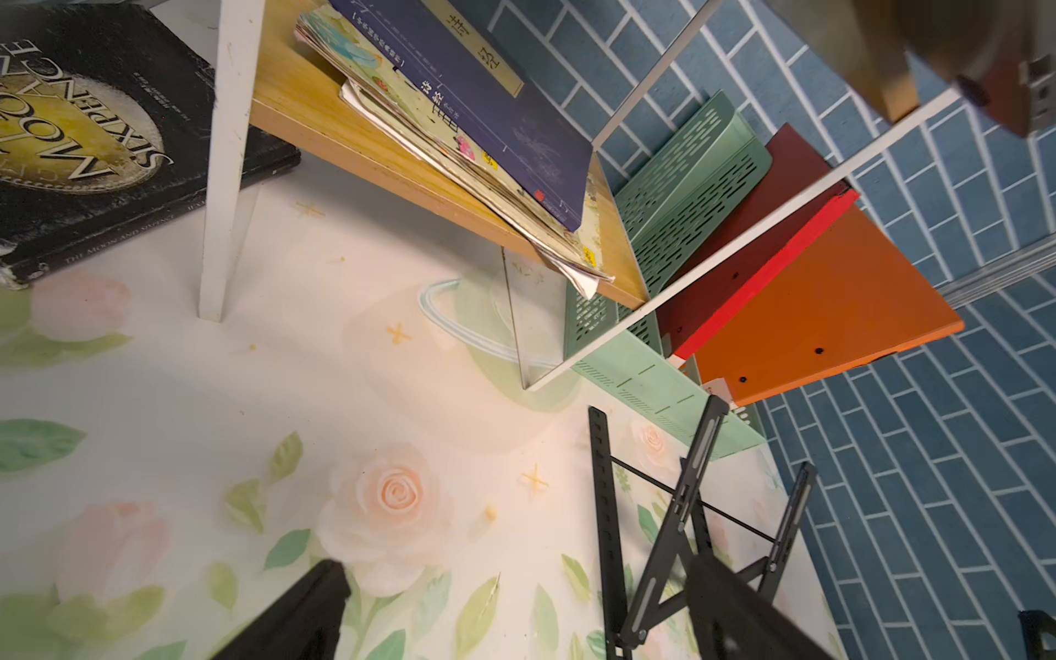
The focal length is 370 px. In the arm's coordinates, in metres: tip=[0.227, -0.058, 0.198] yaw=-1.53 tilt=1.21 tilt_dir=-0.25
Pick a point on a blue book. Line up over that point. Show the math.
Blue book: pixel (445, 56)
Spot straight below the gripper: (316, 609)
Error right in the image ≈ -0.049 m (measured parallel to the ground, though from here the point appears right of the landing spot)
Error up in the image ≈ 0.264 m
Image right, in the arm's axes = (cos(yaw), sin(yaw)) = (cos(-1.53), sin(-1.53)) = (0.041, -0.999)
Image up, in the arm's axes = (-sin(yaw), cos(yaw)) = (0.999, 0.041)
Move = error right · image right + error up · image up = -0.049 · (0.041, -0.999) + 0.264 · (0.999, 0.041) = (0.262, 0.060) m
Goal = tip + move = (0.227, -0.058) + (0.262, 0.060) = (0.489, 0.002) m
Length of the move = √(0.262² + 0.060²) = 0.269 m
Lined up before moving (within 0.02 m)? 0.269 ≥ 0.02, so no
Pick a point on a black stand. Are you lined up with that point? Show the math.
Black stand: pixel (628, 622)
Spot straight below the gripper: (316, 609)
Error right in the image ≈ 0.261 m
Error up in the image ≈ 0.000 m
Image right, in the arm's axes = (cos(yaw), sin(yaw)) = (cos(-1.53), sin(-1.53)) = (0.041, -0.999)
Image up, in the arm's axes = (-sin(yaw), cos(yaw)) = (0.999, 0.041)
Move = error right · image right + error up · image up = 0.261 · (0.041, -0.999) + 0.000 · (0.999, 0.041) = (0.011, -0.261) m
Goal = tip + move = (0.227, -0.058) + (0.011, -0.261) = (0.238, -0.319) m
Length of the move = √(0.011² + (-0.261)²) = 0.261 m
Lined up (within 0.02 m)? 0.261 ≥ 0.02, so no
